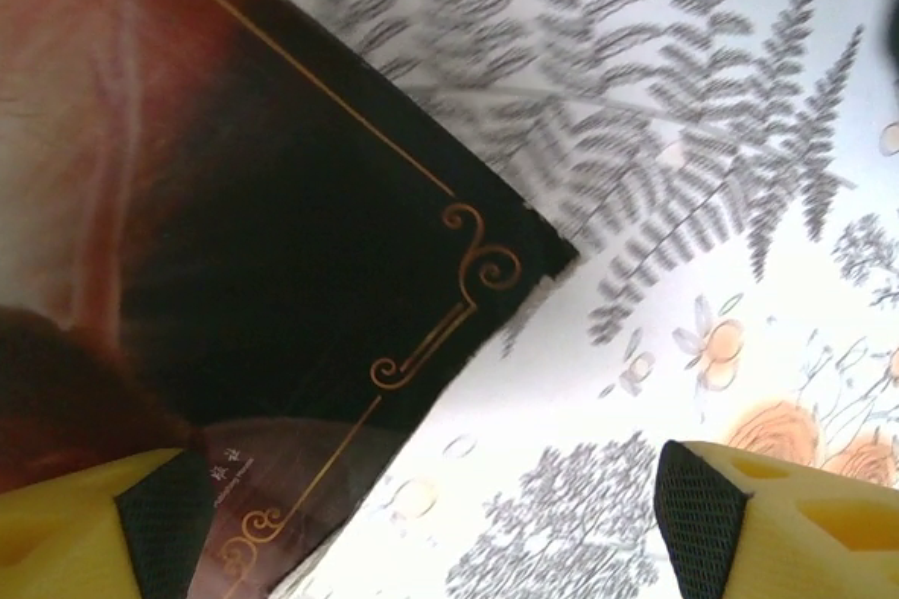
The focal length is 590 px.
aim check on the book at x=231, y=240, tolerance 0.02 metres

no

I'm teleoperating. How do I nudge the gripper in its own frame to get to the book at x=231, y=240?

0.029 metres to the left, 0.036 metres up, 0.008 metres forward

